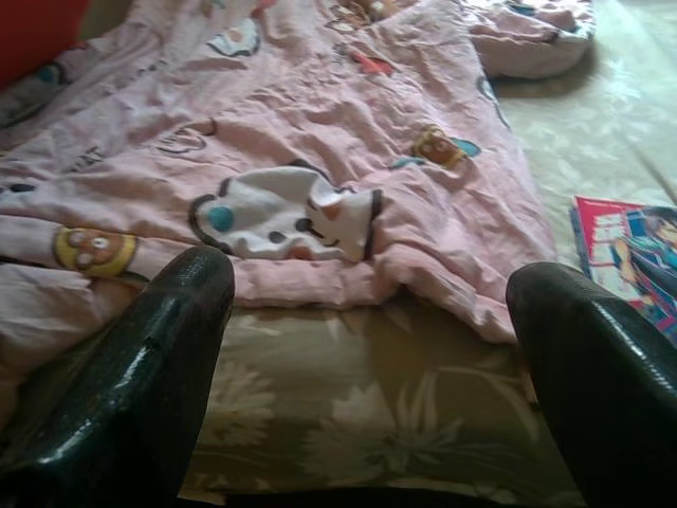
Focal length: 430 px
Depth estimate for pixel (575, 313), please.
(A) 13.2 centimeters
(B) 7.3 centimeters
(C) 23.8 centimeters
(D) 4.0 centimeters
(B)
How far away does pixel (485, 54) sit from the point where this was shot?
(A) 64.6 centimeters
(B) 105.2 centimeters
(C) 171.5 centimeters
(A)
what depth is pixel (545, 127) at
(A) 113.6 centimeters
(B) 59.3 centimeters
(B)
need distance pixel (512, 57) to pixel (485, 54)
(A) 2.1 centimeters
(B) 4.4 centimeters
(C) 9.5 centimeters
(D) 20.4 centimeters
(B)
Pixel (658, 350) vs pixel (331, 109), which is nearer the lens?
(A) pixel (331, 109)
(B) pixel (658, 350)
(B)
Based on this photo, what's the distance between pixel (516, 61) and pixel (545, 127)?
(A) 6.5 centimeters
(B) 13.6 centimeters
(B)
